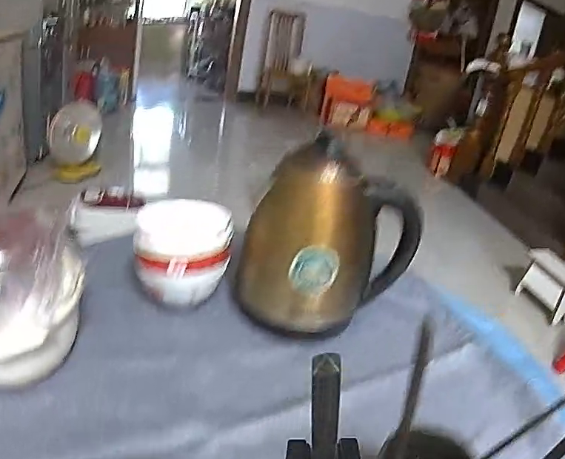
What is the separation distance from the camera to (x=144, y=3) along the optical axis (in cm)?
389.9

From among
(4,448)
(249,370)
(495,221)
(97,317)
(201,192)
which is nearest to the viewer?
(4,448)

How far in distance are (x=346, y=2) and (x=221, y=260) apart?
4.505m

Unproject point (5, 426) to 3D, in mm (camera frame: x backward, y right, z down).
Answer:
(-356, -279, 174)

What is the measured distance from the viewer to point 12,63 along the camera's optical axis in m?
1.931

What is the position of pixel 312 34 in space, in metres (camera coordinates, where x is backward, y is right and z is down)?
(-4.347, 0.263, -2.016)

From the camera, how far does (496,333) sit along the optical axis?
600 mm

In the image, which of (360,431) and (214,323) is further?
(214,323)

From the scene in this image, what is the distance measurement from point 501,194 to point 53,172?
9.329 feet

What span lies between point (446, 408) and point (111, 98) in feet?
13.000

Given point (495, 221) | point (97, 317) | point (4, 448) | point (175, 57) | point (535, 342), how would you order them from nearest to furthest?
point (4, 448)
point (97, 317)
point (535, 342)
point (495, 221)
point (175, 57)

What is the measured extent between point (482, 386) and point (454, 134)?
3074 millimetres

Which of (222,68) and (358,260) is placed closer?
(358,260)

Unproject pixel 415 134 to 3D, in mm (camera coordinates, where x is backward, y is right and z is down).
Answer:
(-4501, 1337, -1023)

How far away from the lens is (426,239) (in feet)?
7.552

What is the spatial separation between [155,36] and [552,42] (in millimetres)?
4688

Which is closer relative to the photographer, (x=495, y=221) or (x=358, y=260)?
(x=358, y=260)

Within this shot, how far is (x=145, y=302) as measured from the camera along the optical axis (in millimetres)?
560

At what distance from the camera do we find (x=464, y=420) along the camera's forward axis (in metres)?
0.444

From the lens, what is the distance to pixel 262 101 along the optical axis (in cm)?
444.5

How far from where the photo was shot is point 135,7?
3.869m

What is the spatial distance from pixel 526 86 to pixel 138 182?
103.46 inches

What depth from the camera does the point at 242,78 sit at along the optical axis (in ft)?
14.633
